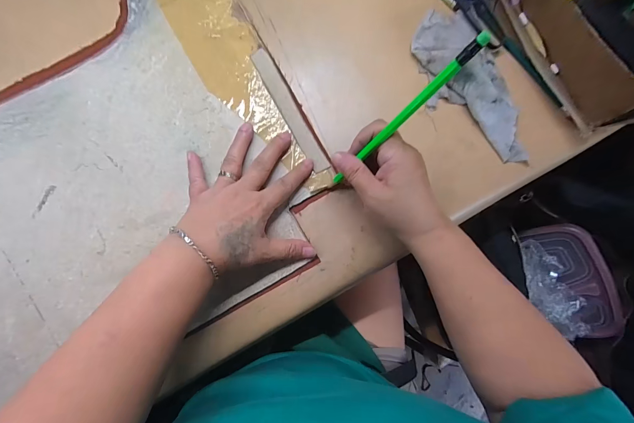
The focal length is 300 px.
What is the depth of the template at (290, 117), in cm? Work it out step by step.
Endpoints: (256, 51), (324, 169)
True span ~ 13.8 cm
Span in pixels = sqrt((324 - 256)**2 + (169 - 51)**2) = 136 px
Distance = focal length * true span / span in pixels = 300 * 13.8 / 136 = 30.4 cm
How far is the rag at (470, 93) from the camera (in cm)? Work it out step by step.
Endpoints: (440, 11), (503, 162)
True span ~ 16.8 cm
Span in pixels = sqrt((503 - 440)**2 + (162 - 11)**2) = 164 px
Distance = focal length * true span / span in pixels = 300 * 16.8 / 164 = 30.7 cm
